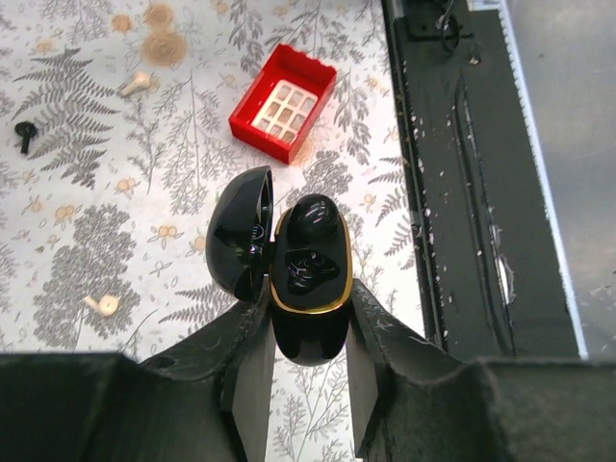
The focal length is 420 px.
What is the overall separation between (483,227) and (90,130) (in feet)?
1.285

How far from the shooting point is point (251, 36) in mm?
441

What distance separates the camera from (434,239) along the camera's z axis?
389mm

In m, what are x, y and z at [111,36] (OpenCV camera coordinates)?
(-0.205, -0.203, 0.434)

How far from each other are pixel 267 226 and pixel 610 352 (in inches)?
15.50

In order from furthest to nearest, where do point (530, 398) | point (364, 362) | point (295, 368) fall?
point (295, 368)
point (364, 362)
point (530, 398)

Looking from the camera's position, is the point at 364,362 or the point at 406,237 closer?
the point at 364,362

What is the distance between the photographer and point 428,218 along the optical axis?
1.294 feet

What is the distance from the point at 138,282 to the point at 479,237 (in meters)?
0.318

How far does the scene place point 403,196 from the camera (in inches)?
15.72

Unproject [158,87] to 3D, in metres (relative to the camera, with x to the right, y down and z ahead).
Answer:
(-0.151, -0.145, 0.421)

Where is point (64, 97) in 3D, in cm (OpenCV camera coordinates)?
(-24.1, -13.2, 41.4)

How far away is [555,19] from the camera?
1.505ft

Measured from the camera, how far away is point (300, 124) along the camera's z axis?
41.4 centimetres

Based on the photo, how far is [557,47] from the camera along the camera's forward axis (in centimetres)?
44.9

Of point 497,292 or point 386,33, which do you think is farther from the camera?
point 386,33

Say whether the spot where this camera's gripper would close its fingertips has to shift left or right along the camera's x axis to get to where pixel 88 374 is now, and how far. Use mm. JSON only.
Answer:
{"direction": "left", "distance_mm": 19}

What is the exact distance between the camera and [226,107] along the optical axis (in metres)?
0.417

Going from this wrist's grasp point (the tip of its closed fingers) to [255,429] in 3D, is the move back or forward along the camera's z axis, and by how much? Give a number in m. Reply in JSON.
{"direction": "back", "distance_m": 0.057}

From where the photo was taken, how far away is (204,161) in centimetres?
40.2

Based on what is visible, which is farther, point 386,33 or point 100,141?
point 386,33

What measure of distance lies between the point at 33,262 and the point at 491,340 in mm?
415

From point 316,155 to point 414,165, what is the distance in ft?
0.320

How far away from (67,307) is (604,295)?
0.488 metres

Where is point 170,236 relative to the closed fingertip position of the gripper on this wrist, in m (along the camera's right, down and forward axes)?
(-0.126, -0.015, 0.232)

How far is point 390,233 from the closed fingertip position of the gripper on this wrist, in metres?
0.253

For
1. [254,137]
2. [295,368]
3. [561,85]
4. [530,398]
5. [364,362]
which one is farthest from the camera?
[561,85]
